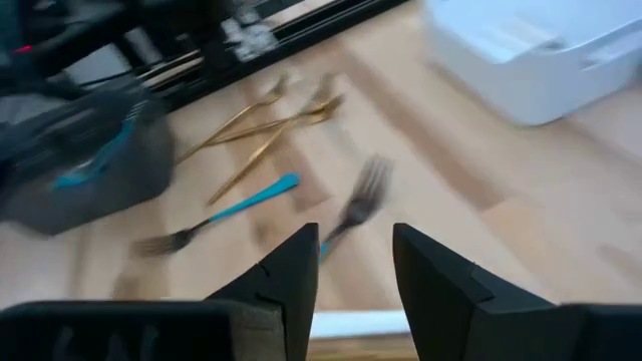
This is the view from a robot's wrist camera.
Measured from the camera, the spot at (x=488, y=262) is 23.5 cm away.
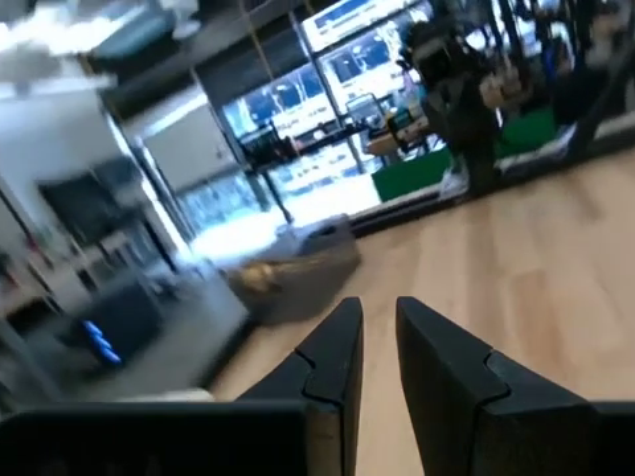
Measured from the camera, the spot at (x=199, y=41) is 431.2 cm away.
